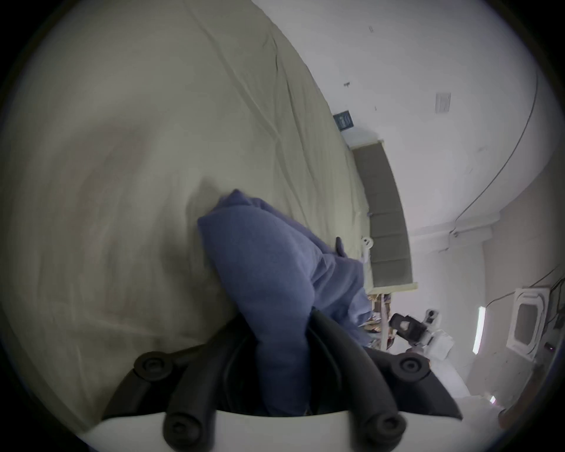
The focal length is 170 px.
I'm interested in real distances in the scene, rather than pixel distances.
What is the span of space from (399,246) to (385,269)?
174mm

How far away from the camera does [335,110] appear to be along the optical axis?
1.001 metres

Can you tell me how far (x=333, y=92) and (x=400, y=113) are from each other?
58.7 cm

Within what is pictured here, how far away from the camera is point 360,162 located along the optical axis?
118.8 cm

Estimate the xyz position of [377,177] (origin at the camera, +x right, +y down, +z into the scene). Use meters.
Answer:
(0.709, -0.373, 1.095)

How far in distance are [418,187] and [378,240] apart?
1.731m

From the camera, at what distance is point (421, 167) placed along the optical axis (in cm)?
145.6

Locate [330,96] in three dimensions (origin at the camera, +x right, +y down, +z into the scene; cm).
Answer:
(32.6, -89.1, 89.4)

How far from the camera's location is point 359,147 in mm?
1233

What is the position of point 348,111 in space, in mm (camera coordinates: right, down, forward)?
(490, -859, 992)

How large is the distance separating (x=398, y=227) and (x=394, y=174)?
1150mm

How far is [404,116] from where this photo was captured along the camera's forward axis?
916 millimetres

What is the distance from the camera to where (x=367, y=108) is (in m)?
0.940

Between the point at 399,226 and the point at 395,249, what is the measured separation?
0.153 m

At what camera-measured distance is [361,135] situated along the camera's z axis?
1214mm

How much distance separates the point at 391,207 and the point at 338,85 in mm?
898

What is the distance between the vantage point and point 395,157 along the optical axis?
1402mm

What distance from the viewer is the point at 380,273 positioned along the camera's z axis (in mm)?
916
